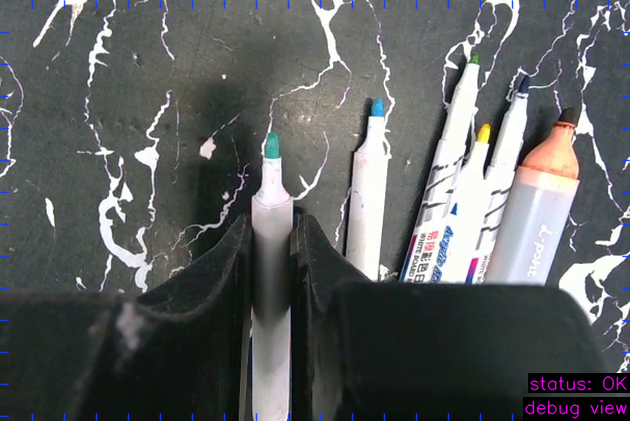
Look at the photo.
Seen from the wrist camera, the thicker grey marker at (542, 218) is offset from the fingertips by 4.0 inches right.
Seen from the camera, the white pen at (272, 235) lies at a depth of 5.2 inches.
